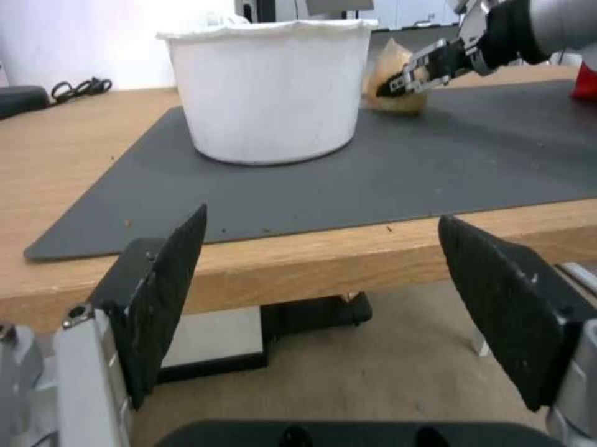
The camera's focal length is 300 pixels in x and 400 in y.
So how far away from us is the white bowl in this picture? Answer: 10.3 in
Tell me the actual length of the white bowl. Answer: 7.1 in
